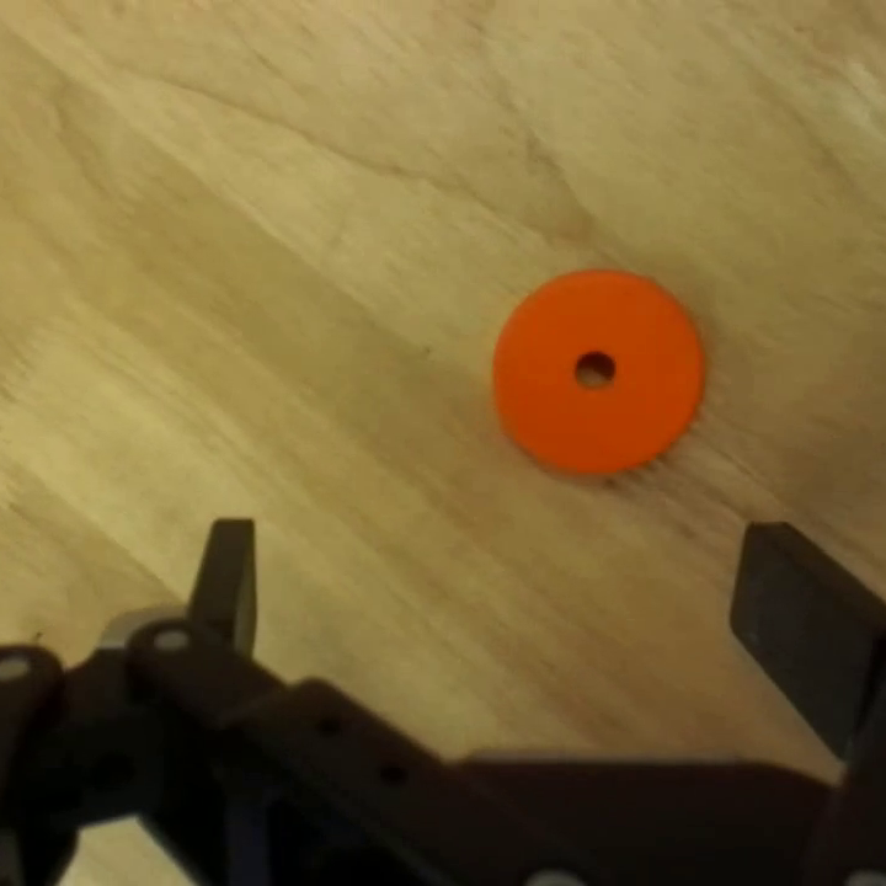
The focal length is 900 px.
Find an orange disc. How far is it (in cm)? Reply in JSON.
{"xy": [597, 373], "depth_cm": 16.7}
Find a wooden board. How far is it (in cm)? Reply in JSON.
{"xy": [33, 281], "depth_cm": 19.6}
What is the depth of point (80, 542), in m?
0.205
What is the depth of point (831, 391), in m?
0.161
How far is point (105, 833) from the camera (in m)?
0.219
